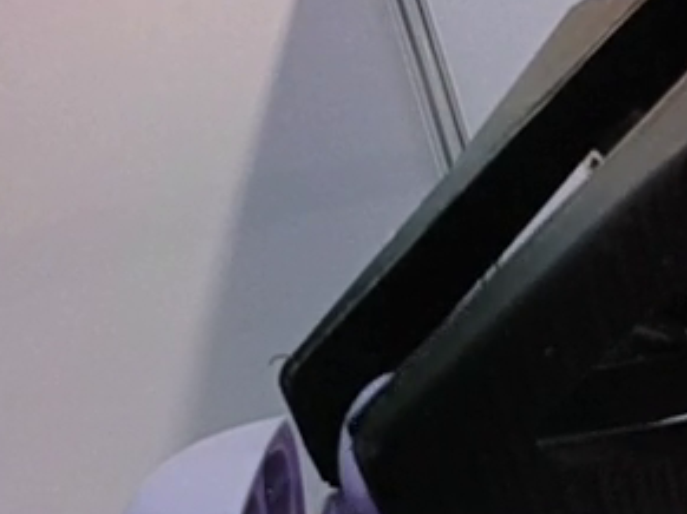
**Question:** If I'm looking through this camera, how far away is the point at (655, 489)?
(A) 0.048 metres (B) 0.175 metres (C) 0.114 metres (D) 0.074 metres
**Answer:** D

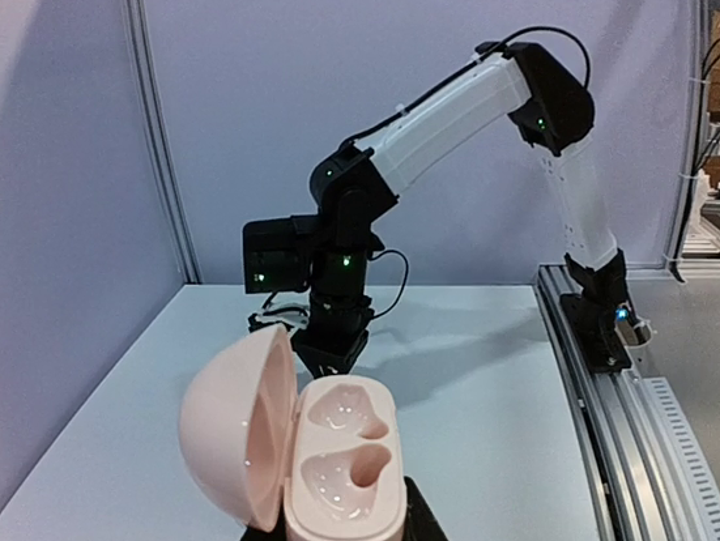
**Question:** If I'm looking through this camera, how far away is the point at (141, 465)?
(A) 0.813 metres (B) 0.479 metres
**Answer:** B

